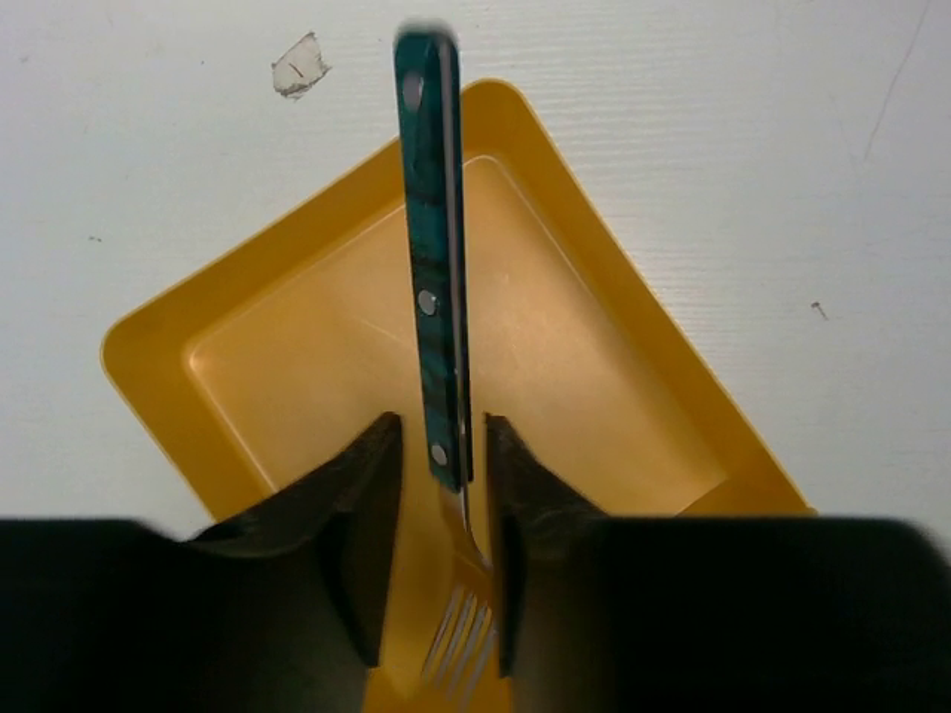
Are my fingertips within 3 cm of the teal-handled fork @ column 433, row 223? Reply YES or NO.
NO.
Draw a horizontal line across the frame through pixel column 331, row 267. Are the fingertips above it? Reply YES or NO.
NO.
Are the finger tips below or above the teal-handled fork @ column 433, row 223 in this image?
Below.
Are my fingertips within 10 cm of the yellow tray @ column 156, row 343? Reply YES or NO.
NO.
